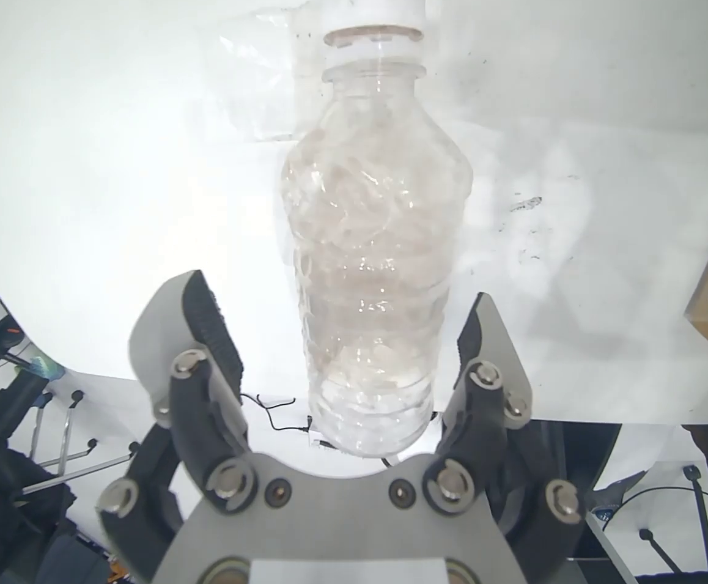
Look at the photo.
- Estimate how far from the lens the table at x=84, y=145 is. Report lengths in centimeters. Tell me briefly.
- About 14.9cm from the camera.
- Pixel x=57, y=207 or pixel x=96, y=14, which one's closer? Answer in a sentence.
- Pixel x=96, y=14 is the nearer one.
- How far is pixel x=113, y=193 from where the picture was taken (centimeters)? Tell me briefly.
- Depth: 16.3cm.
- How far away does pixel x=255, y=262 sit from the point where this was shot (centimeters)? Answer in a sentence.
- I'd say 17.1cm.
